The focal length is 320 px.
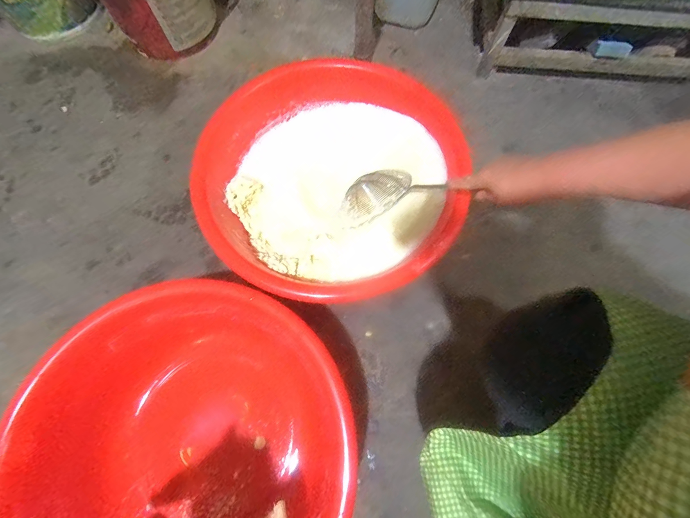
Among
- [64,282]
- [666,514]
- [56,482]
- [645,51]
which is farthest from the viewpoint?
[645,51]

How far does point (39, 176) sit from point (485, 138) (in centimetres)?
114.9

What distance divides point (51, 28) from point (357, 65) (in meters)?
0.91

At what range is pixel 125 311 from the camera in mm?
547

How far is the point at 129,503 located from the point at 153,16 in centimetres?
106.4

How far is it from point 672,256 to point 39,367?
1220 mm

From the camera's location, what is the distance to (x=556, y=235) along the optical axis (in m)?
0.74

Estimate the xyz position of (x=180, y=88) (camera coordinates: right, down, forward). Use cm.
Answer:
(-43.9, -45.6, 86.6)

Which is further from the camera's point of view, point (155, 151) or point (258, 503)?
point (155, 151)

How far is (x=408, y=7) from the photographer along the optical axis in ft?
2.97

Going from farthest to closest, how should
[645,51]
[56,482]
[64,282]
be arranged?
[645,51] > [64,282] > [56,482]

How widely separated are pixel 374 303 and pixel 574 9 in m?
0.78

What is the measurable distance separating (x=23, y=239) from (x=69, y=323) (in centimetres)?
24.0

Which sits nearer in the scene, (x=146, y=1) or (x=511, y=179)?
(x=511, y=179)

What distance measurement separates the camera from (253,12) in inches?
39.37

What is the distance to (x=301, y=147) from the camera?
0.76 m

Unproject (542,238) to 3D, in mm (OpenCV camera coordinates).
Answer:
(457, -47, 748)

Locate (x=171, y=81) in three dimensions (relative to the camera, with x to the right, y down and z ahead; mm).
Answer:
(-479, -490, 895)

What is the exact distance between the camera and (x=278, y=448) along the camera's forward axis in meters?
0.62

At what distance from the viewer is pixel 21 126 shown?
86.8 cm

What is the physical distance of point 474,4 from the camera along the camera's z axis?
100.8 centimetres

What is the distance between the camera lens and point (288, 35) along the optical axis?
98.8 cm

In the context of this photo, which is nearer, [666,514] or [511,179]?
[666,514]
